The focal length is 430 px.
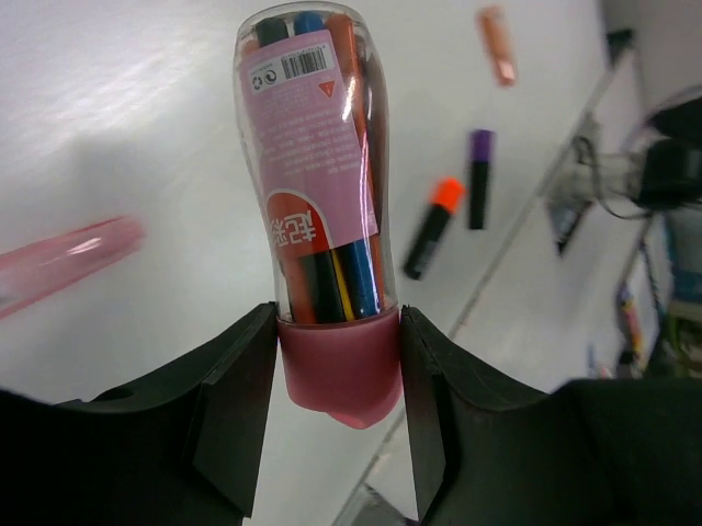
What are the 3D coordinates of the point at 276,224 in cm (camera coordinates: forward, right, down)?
(12.8, -2.3, -1.2)

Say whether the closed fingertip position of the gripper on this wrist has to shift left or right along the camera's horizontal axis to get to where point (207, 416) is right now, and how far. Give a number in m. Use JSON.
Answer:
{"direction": "left", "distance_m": 0.021}

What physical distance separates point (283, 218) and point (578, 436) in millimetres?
101

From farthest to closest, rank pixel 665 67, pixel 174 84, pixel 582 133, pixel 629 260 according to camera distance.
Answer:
pixel 629 260 > pixel 665 67 > pixel 582 133 > pixel 174 84

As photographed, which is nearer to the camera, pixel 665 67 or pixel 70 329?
pixel 70 329

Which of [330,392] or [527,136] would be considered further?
[527,136]

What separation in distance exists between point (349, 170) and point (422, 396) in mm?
64

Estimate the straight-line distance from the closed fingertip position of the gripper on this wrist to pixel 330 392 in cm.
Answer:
2.8

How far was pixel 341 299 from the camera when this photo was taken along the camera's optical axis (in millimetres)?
126

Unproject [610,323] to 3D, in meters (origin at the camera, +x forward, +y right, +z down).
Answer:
(0.820, 0.491, 0.116)

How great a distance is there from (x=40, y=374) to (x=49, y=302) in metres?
0.037

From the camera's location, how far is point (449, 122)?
42.3 cm

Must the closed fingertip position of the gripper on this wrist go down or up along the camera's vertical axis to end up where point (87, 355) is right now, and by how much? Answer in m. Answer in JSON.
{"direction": "down", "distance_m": 0.032}

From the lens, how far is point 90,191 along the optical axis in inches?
8.89

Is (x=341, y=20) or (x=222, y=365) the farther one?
(x=341, y=20)

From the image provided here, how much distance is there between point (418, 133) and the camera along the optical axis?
1.295ft

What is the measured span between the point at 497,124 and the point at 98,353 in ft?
1.448

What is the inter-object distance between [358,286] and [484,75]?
1.352 ft

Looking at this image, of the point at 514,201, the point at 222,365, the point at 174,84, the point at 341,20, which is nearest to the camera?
the point at 222,365

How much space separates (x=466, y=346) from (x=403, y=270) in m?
0.143

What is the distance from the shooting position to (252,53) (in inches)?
4.67

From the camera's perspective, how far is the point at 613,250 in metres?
0.783

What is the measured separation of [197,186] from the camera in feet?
0.866

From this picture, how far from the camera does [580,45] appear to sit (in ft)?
1.993

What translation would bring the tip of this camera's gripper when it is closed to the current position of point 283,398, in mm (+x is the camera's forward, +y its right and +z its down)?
(176, -47, 84)

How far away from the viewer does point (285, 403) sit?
32.7 centimetres

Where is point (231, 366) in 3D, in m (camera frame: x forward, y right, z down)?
(0.093, -0.027, 0.022)
